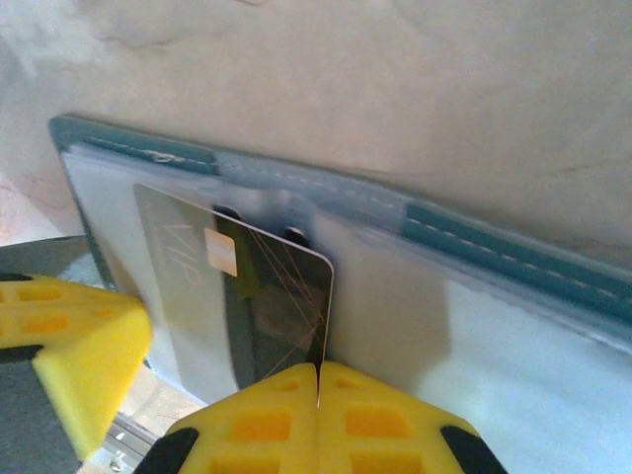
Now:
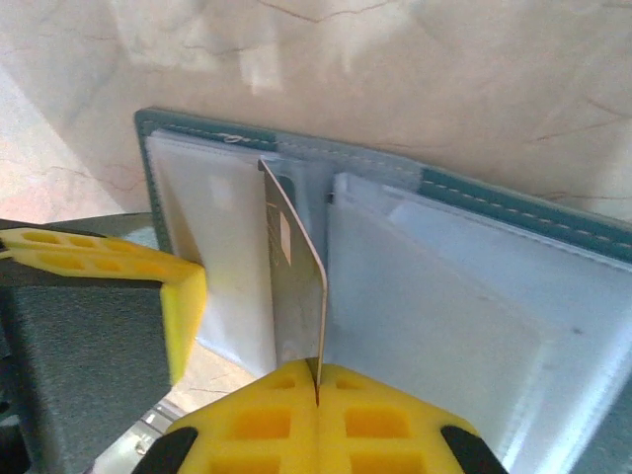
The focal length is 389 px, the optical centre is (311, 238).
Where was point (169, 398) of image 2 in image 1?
[138, 421]
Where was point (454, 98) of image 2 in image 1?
[445, 112]
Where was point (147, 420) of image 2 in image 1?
[117, 437]
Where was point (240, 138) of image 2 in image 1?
[172, 157]
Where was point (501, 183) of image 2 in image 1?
[507, 224]
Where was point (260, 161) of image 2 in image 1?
[199, 187]
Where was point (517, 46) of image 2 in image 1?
[536, 42]
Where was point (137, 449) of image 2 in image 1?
[112, 467]
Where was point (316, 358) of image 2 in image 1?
moved
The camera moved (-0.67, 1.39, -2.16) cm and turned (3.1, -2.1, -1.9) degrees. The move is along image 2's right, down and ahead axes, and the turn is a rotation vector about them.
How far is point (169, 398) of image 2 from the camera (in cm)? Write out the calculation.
Match in image 1: (138, 421)
Lens distortion: small
With the camera's turn undone = (138, 421) rotated by (-3.1, 2.1, 1.9) degrees = (144, 438)
Disparity in y = 438 - 398 = 40 px
Pixels from centre = 438 - 238 = 200 px
Depth = (focal length * move down - pixels from centre * move ahead) / disparity = (389 * 1.39 - 200 * (-2.16)) / 40 = (540.71 - (-432)) / 40 = 972.71 / 40 = 24.3 cm
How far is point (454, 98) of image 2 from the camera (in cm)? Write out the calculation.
Match in image 1: (445, 112)
Lens distortion: small
With the camera's turn undone = (445, 112) rotated by (-3.1, 2.1, 1.9) degrees = (463, 138)
Disparity in y = 138 - 98 = 40 px
Pixels from centre = 138 - 238 = -100 px
Depth = (focal length * move down - pixels from centre * move ahead) / disparity = (389 * 1.39 - (-100) * (-2.16)) / 40 = (540.71 - 216) / 40 = 324.71 / 40 = 8.1 cm
